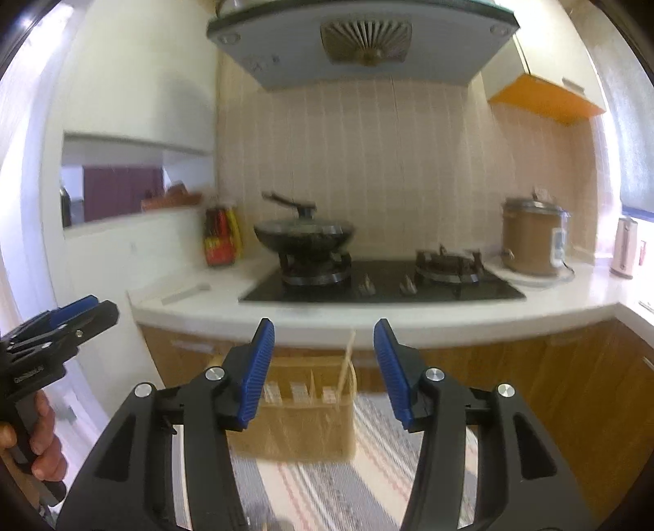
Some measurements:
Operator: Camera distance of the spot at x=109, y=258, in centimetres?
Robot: 49.2
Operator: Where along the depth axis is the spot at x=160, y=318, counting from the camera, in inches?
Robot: 21.6
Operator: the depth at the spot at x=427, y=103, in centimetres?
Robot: 81.3
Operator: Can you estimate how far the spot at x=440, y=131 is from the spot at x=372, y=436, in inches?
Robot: 40.8
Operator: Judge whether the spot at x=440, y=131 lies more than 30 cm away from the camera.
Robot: Yes
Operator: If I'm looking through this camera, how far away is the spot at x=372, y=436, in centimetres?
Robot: 31.5
